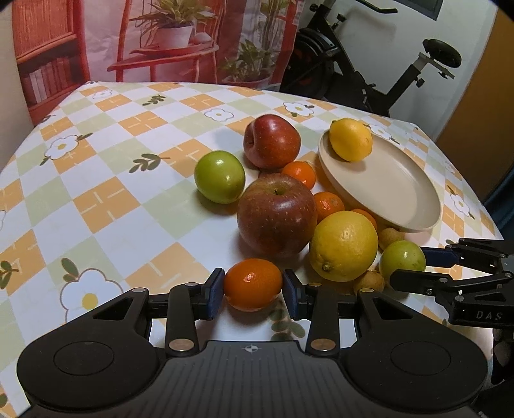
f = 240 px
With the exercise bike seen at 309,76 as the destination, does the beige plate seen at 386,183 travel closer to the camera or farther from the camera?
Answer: farther
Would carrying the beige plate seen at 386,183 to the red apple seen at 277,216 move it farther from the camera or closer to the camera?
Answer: closer
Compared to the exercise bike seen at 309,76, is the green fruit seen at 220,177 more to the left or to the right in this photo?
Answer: left
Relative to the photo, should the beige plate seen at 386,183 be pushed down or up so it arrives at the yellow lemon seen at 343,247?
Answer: down
